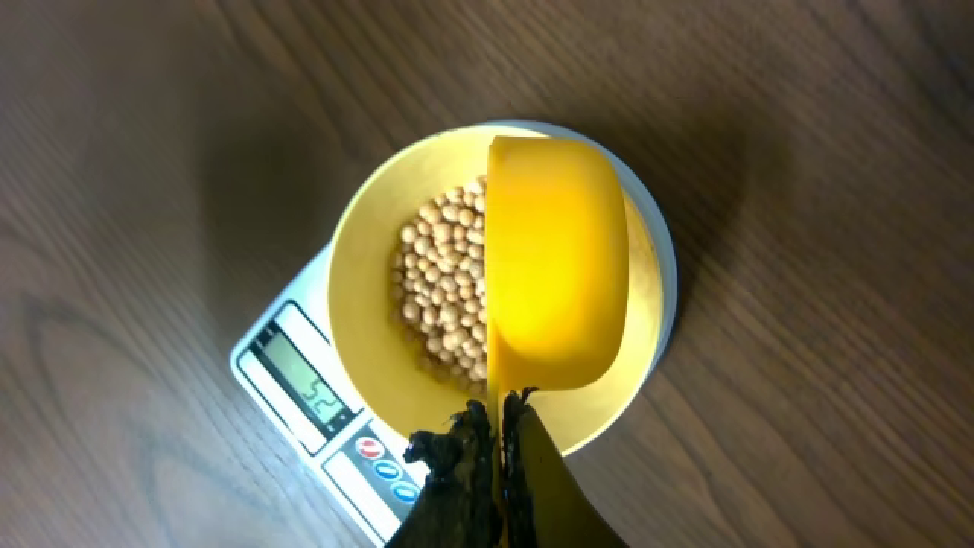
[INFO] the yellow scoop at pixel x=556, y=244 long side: 5.8 cm
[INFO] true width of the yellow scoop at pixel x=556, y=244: 3.2 cm
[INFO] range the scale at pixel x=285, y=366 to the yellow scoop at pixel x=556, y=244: 20.2 cm
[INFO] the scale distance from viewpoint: 25.8 cm
